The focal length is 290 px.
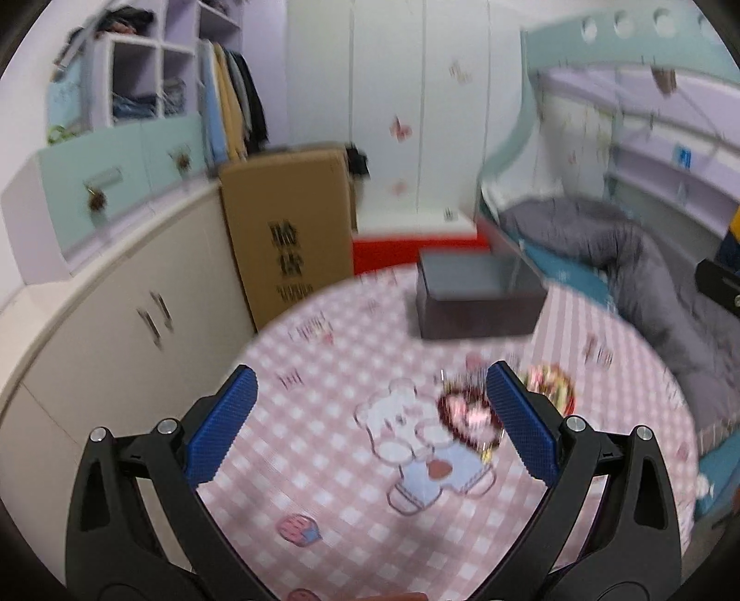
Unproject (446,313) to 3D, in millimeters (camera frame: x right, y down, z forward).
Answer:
(77, 29, 291)

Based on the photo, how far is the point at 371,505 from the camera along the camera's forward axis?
167mm

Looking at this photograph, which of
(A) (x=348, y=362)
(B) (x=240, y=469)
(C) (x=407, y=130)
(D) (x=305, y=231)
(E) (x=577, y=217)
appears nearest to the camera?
(B) (x=240, y=469)

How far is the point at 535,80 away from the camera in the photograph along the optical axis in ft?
3.882

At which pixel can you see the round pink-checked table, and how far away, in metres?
(352, 499), 0.172 metres

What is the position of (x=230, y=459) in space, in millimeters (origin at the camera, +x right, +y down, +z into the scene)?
(-123, 151, 192)

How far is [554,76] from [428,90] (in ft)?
2.861

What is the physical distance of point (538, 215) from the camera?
1.270 m

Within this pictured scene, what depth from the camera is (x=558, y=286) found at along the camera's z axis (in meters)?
0.396

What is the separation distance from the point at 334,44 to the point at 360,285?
58.47 inches

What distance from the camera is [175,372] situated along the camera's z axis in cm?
61.4

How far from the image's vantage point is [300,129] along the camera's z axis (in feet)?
4.537

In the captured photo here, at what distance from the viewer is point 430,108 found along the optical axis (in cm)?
135.9

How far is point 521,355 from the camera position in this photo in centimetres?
29.2

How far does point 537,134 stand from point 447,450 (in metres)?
1.900

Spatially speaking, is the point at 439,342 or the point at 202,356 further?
the point at 202,356

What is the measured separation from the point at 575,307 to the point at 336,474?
0.395 meters

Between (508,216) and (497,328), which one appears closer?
(497,328)

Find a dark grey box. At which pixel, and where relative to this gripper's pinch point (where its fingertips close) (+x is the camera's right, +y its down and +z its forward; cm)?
(477, 296), offset (10.7, -2.4, 14.8)
